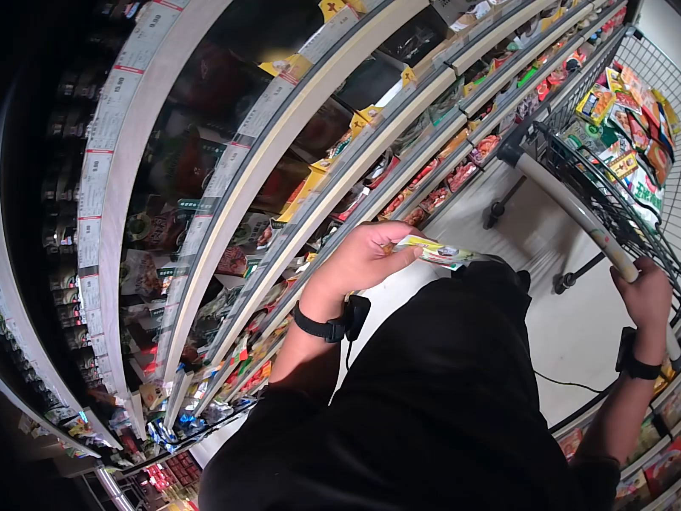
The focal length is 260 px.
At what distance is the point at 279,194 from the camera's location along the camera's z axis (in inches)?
21.12

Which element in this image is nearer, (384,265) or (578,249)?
(384,265)

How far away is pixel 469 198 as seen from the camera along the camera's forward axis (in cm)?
114.3

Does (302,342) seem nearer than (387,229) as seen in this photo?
No

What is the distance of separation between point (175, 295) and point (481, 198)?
1.286 meters

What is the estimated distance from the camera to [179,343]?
0.569 meters

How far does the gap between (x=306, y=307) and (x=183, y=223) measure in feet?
0.882

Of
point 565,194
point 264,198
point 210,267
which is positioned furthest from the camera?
point 264,198

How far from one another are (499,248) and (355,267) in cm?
112.8

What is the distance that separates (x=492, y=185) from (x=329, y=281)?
114.7cm

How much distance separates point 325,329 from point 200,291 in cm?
30.9

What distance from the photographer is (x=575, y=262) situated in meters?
0.895

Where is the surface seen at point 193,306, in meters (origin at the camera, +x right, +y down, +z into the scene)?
(-0.327, 0.108, 0.503)

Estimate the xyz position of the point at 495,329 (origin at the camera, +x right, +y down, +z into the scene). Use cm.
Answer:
(21.4, 10.4, 30.8)

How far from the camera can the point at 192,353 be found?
82.6 cm

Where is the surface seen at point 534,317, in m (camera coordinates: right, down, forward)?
(0.964, 0.309, 1.017)

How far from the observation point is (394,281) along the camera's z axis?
1.372m

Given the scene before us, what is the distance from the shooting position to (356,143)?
495 mm

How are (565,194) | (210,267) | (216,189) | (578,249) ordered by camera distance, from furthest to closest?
(578,249)
(210,267)
(216,189)
(565,194)

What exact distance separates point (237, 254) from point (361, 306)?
389mm

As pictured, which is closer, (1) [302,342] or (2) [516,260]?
(1) [302,342]

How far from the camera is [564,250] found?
3.163 ft

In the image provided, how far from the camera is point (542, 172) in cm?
25.3
